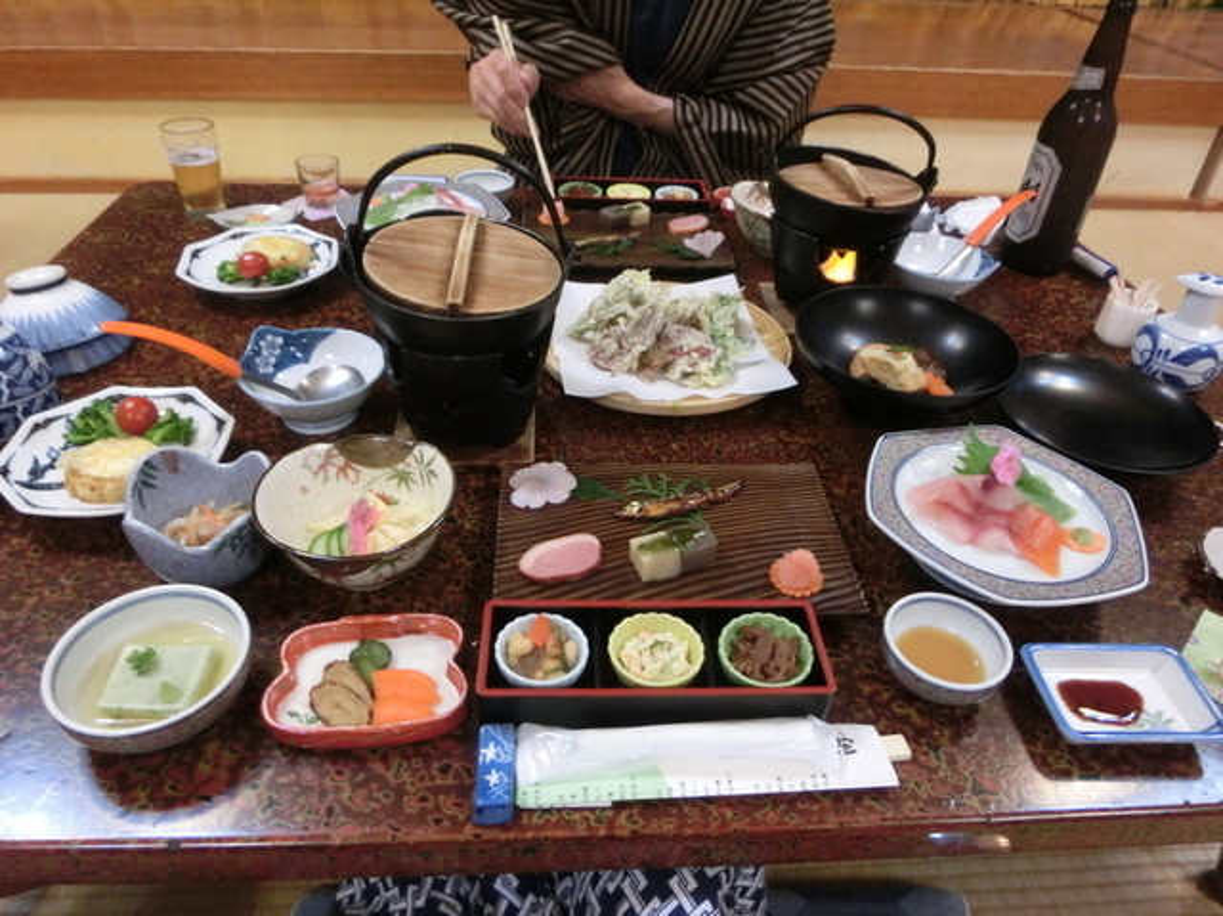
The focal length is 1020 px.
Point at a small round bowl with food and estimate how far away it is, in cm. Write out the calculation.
Position in the image: (906, 348)
Edge pixels: (795, 326), (1017, 370)
Apparent size = √((1017 - 795)² + (370 - 326)²) = 226 px
Real size ≈ 19.2 cm
Depth = focal length × real size / apparent size = 1020 × 19.2 / 226 = 86.7 cm
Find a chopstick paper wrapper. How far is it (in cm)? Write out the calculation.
Position in the image: (694, 760)
Edge pixels: (518, 767), (885, 752)
Apparent size = √((885 - 518)² + (767 - 752)²) = 367 px
Real size ≈ 20.3 cm
Depth = focal length × real size / apparent size = 1020 × 20.3 / 367 = 56.4 cm
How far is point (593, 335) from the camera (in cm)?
89.0
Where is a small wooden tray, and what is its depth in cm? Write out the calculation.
Position in the image: (734, 524)
Edge pixels: (497, 540), (837, 536)
Apparent size = √((837 - 497)² + (540 - 536)²) = 340 px
Real size ≈ 23.2 cm
Depth = focal length × real size / apparent size = 1020 × 23.2 / 340 = 69.6 cm
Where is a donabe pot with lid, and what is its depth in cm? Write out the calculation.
Position in the image: (455, 270)
Edge pixels: (344, 245), (558, 295)
Apparent size = √((558 - 344)² + (295 - 245)²) = 220 px
Real size ≈ 15.1 cm
Depth = focal length × real size / apparent size = 1020 × 15.1 / 220 = 70.0 cm
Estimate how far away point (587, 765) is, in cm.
56.0
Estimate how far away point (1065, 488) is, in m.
0.729
